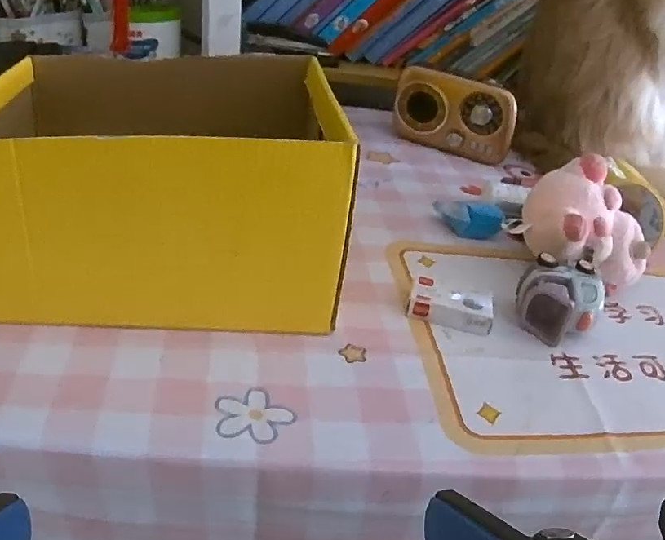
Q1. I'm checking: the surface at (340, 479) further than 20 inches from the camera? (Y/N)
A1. N

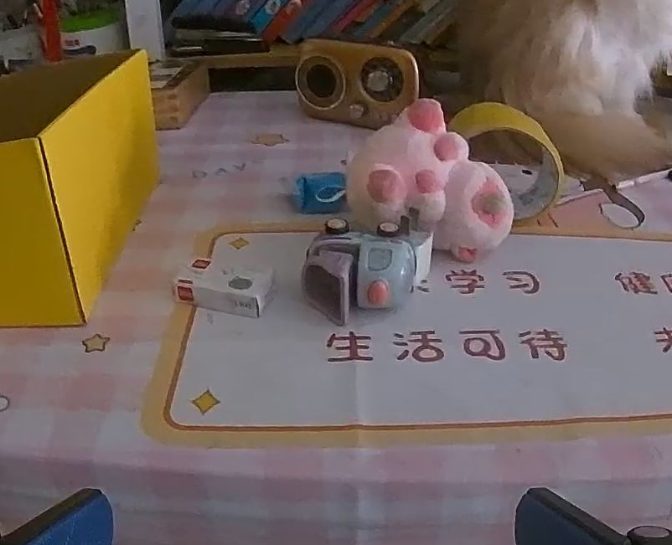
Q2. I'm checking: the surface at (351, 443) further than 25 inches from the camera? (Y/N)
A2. N

